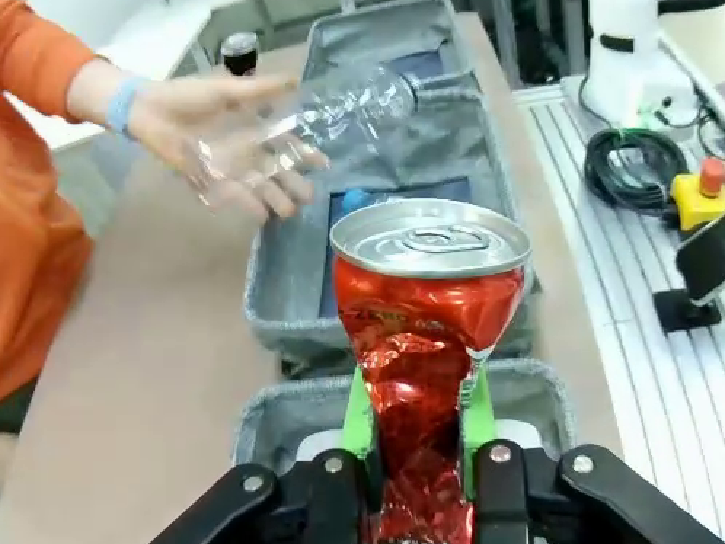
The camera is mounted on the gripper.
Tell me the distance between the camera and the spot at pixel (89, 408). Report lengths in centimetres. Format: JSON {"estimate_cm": 49.0}
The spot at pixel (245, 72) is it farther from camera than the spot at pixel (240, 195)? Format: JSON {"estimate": true}
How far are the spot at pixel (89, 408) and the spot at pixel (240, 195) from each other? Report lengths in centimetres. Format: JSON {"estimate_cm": 28.8}
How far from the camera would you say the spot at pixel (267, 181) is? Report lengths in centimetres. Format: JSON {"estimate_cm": 42.1}
